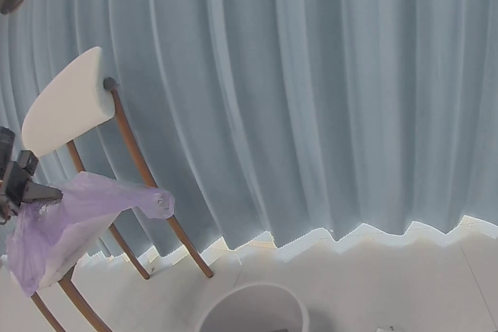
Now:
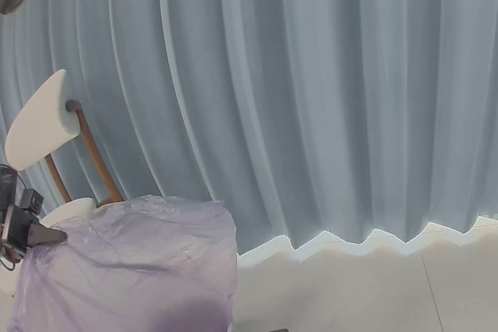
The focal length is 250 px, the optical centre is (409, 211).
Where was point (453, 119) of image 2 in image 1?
[495, 118]
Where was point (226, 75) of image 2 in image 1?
[278, 64]
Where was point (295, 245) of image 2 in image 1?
[337, 237]
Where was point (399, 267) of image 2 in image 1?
[440, 257]
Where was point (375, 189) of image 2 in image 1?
[418, 182]
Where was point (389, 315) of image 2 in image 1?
[437, 302]
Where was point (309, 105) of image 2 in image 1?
[362, 99]
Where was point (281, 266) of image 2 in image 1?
[320, 258]
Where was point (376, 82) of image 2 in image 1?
[428, 80]
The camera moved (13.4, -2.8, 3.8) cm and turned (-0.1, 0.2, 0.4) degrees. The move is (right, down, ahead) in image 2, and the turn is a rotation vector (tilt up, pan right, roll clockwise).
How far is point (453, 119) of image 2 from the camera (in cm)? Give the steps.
In image 1: (495, 118)
Lens distortion: too large to triangulate
Depth ≈ 68.3 cm
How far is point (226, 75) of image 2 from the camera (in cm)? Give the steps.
In image 1: (278, 64)
Lens distortion: too large to triangulate
Depth ≈ 53.3 cm
